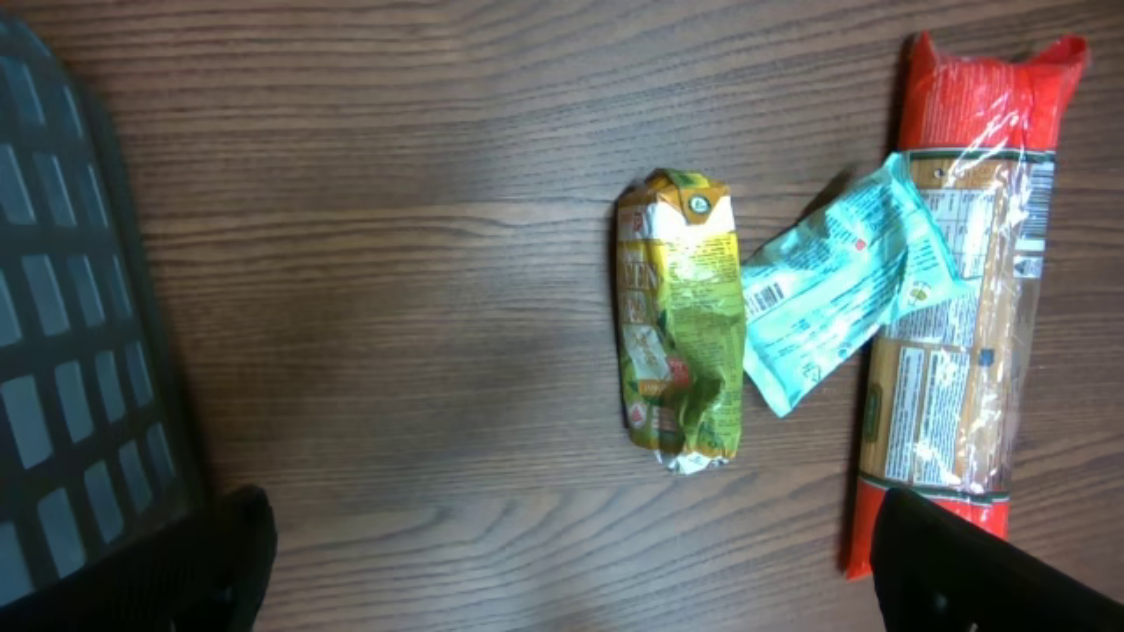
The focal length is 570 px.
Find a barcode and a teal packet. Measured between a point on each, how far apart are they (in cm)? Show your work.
Barcode: at (1031, 234), depth: about 29.1 cm
Teal packet: at (856, 269), depth: about 29.1 cm
Difference in the image plane: about 9.3 cm
Depth difference = 29.1 - 29.1 = 0.0 cm
Distance = sqrt(difference in the image plane^2 + depth difference^2) = sqrt(9.3^2 + 0.0^2) = 9.3 cm
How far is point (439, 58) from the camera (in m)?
0.281
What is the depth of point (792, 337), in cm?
30.0
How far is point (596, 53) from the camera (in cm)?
29.1
